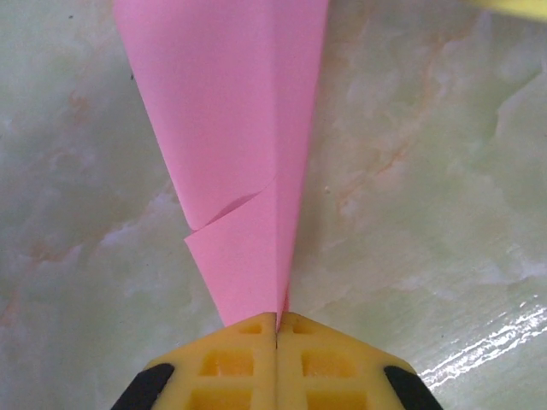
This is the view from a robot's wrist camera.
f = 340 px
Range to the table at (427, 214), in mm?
115 millimetres

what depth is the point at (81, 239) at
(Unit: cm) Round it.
14 centimetres

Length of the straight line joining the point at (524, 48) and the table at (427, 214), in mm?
65 millimetres

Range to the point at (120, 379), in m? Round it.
0.13 metres

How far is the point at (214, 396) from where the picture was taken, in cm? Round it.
6 centimetres

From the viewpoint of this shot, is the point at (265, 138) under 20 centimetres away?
yes

